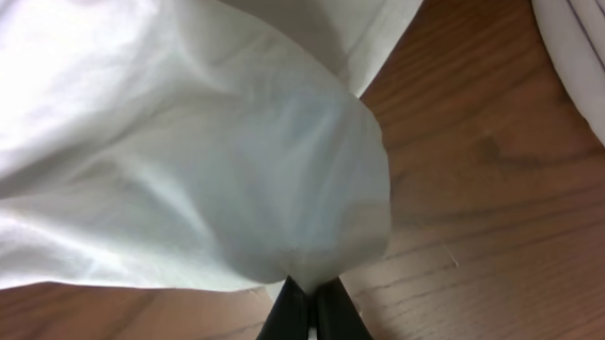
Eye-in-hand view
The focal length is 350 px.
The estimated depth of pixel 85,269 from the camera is 22.1 centimetres.
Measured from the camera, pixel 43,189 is 21.2 centimetres away.
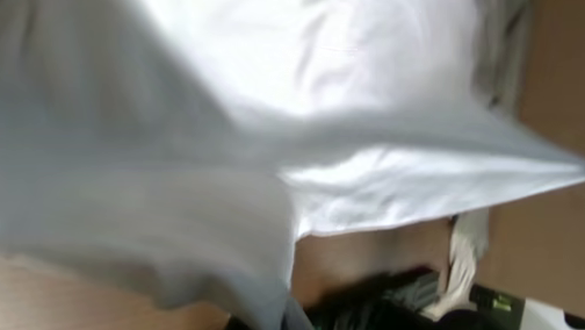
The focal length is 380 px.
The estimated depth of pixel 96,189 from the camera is 19.4 centimetres.
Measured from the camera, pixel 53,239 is 17.9 centimetres away.
